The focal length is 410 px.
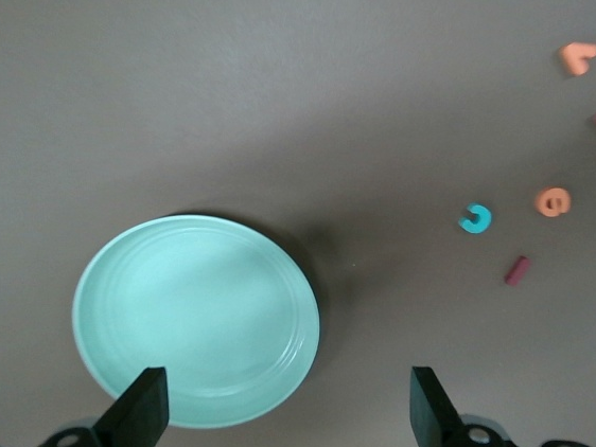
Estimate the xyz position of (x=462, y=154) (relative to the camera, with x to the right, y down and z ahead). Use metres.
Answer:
(0.134, -0.056, 0.327)

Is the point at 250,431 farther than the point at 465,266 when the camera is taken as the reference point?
Yes

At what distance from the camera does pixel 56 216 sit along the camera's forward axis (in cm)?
33.5

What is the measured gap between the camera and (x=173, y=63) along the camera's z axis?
304mm

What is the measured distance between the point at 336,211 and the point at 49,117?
23.0 centimetres

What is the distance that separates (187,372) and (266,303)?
0.322 ft

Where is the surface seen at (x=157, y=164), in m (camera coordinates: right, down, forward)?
(-0.110, -0.046, 0.325)

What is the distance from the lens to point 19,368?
1.224ft

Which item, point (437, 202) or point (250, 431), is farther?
point (250, 431)

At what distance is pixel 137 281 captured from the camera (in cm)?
34.8

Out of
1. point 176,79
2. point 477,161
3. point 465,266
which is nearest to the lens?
point 176,79

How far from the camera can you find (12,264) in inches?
13.61

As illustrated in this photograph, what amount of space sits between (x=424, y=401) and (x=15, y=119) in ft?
1.11

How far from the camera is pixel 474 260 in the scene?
353 millimetres

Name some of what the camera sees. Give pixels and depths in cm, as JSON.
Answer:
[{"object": "green plate", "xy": [196, 320], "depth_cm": 35.9}]

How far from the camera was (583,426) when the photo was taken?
0.41 meters

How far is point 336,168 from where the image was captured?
12.93 inches

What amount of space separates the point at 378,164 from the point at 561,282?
204 millimetres
